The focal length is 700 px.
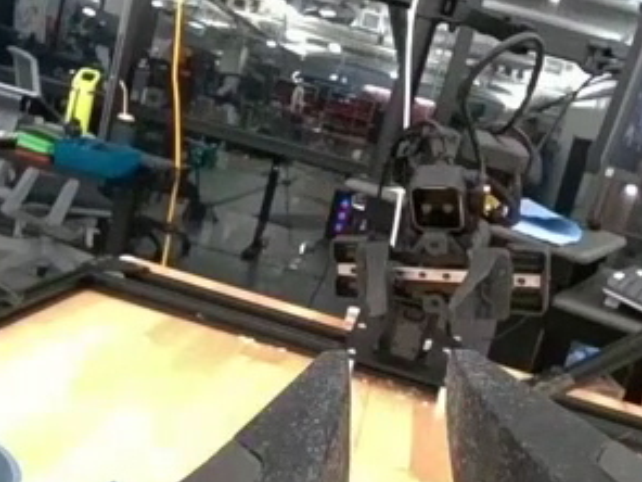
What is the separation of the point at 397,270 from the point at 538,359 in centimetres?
71.3

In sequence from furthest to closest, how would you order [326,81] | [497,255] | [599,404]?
[326,81], [599,404], [497,255]

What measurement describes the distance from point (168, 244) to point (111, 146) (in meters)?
0.52

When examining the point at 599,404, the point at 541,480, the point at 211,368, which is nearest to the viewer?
the point at 541,480

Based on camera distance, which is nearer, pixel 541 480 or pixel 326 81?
pixel 541 480

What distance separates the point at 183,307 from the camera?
80.1cm

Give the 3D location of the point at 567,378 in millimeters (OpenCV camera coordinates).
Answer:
(263, 148, 744)

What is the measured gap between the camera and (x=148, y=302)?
801 mm

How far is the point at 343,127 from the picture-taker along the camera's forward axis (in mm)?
3386

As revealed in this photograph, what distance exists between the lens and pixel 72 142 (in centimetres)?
212.2

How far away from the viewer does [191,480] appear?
6.6 cm

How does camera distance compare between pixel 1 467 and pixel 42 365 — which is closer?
pixel 1 467

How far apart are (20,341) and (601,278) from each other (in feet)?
3.35

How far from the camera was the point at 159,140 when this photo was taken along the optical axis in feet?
8.96

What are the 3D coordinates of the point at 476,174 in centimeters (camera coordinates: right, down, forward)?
(13.1, -5.5, 59.2)

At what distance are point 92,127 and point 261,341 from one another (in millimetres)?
1944

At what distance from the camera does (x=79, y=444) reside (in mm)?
492

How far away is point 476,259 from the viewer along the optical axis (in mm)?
563

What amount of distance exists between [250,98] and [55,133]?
4.261 feet

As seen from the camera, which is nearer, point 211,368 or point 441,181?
point 441,181

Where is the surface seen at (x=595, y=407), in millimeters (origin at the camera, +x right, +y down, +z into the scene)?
(314, 190, 795)

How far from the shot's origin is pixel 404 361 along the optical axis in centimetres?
77.0

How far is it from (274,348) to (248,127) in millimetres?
2705
